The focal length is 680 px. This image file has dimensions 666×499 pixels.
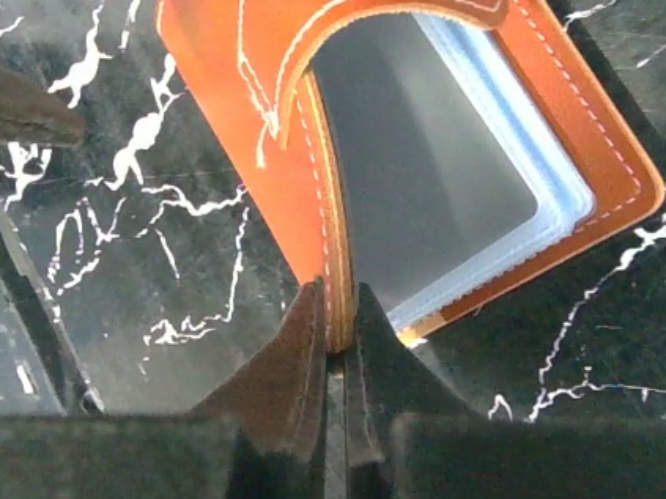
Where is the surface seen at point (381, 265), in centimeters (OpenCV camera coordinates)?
(1.1, 0.4, 15.9)

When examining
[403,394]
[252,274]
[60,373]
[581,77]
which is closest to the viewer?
[403,394]

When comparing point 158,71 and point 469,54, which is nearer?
point 469,54

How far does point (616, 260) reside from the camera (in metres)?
0.133

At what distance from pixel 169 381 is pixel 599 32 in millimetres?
169

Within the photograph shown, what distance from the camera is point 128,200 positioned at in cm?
21.9

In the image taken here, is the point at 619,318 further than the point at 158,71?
No

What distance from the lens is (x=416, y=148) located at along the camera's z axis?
146 mm

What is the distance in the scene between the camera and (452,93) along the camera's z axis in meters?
0.138

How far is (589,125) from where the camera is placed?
0.125 metres

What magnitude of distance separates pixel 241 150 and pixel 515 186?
68mm

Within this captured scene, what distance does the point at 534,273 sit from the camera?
143 mm

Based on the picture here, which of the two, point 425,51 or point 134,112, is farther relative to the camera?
point 134,112

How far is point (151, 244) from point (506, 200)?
4.84 inches

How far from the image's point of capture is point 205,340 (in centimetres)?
21.2

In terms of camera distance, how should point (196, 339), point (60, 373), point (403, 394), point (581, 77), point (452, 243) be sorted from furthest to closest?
point (60, 373) > point (196, 339) > point (452, 243) > point (581, 77) > point (403, 394)

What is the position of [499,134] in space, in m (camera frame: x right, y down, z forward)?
(0.033, -0.023, 0.134)

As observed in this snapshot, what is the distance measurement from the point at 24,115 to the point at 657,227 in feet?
0.379

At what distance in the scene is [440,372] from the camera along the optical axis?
16.4 cm

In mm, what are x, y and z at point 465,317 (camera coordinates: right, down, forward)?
(30, 15, 156)

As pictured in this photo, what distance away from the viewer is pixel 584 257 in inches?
5.38

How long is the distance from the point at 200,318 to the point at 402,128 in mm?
97

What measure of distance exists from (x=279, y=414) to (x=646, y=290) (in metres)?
0.085
